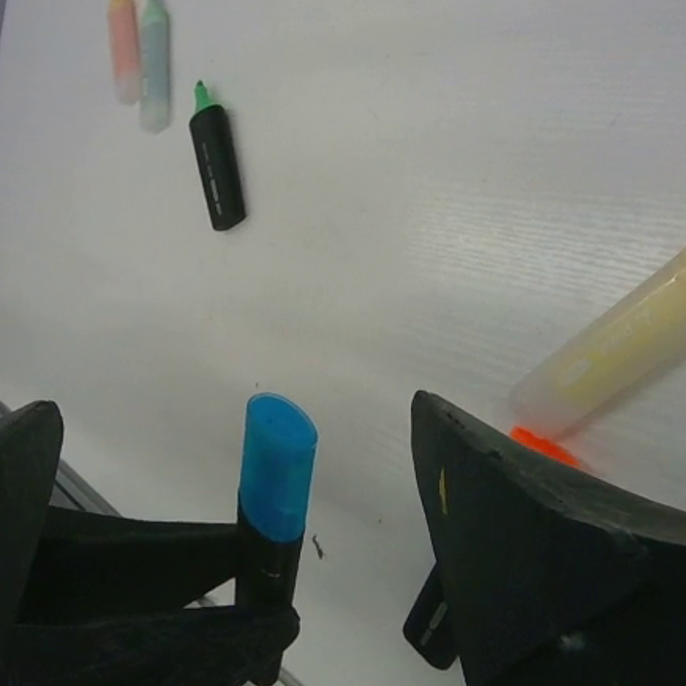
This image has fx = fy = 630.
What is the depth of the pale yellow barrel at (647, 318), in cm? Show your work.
Actual size ≈ 2.7 cm
Edges: (627, 294), (679, 358)
Size in the image = √((679 - 627)² + (358 - 294)²) = 82 px
Distance = focal length · actual size / size in the image = 630 · 2.7 / 82 = 20.7 cm
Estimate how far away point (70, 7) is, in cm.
54.6
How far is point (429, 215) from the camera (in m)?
0.274
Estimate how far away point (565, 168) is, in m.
0.232
